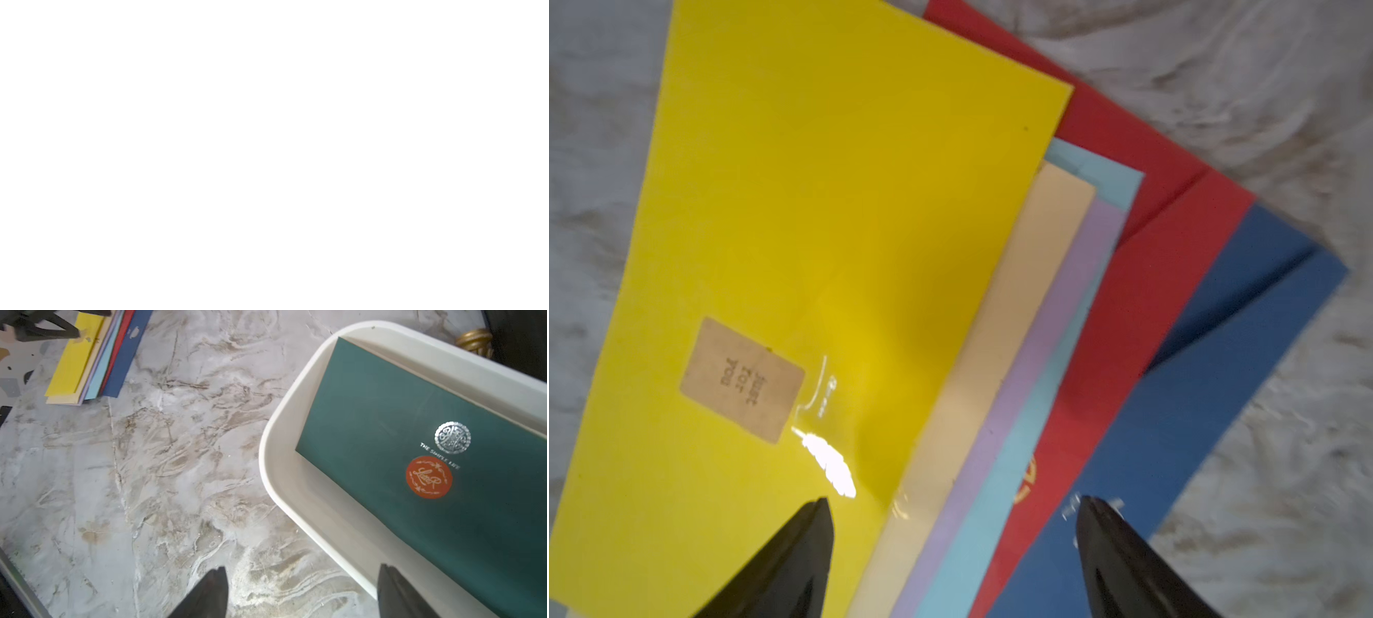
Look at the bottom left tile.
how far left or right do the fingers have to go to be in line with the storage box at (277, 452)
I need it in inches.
Best guess: 0.9 inches left.
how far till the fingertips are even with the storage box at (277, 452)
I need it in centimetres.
Close to 13.0 centimetres.
